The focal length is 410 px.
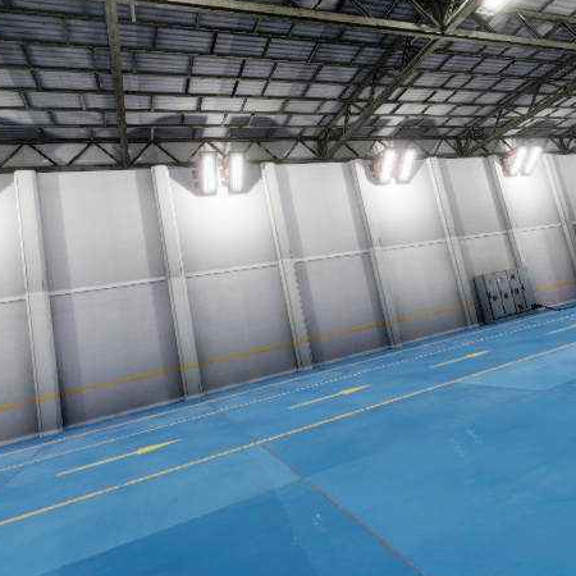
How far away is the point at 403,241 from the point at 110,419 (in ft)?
41.9

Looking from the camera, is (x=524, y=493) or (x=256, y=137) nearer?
(x=524, y=493)

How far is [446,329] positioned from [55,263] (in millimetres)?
14918

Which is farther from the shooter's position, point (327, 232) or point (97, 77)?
point (327, 232)

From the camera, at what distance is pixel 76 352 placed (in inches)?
514

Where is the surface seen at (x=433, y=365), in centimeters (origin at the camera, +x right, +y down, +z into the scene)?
(376, 196, 1047)

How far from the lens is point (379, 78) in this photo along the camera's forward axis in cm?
1306

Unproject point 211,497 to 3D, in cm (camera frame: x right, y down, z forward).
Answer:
(-85, 238, 494)

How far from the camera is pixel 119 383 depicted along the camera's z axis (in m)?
13.3

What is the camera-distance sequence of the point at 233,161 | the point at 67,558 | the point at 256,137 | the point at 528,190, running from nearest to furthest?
the point at 67,558, the point at 233,161, the point at 256,137, the point at 528,190

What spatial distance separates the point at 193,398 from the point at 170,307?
10.0 feet

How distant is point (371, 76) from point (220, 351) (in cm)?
1043

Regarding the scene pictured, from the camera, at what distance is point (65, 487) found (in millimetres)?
6696

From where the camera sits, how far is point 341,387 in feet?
33.4

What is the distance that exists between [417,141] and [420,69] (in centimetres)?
590

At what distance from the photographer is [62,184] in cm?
1353

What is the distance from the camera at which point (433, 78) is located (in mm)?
13722

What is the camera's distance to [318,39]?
10.7 meters

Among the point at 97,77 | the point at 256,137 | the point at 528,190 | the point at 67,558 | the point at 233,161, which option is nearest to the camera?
the point at 67,558

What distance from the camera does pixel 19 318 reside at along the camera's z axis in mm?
12713

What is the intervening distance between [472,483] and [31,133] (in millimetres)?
15115

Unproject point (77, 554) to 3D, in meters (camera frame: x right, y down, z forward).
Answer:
(-2.00, 2.54, 4.25)

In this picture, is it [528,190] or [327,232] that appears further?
[528,190]
